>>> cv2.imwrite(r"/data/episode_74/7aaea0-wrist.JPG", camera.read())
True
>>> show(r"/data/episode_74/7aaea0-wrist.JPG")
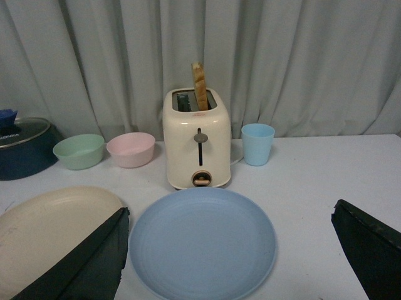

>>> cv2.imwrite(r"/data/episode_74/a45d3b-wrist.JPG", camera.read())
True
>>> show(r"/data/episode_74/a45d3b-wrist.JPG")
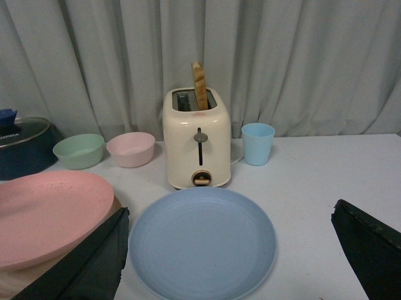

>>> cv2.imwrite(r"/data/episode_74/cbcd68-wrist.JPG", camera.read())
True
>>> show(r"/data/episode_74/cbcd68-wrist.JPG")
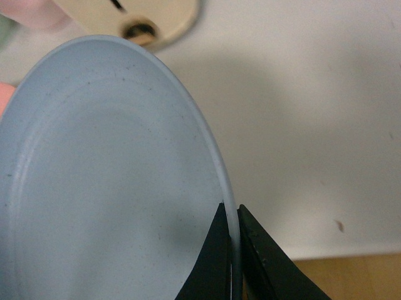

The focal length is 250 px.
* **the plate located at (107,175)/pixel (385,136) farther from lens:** Pixel (385,136)
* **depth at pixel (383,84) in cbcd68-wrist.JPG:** 0.208 meters
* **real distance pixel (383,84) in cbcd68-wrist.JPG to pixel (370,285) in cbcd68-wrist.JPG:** 0.159 meters
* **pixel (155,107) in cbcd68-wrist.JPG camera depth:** 0.135 meters
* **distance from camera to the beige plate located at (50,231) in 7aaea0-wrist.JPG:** 0.428 meters
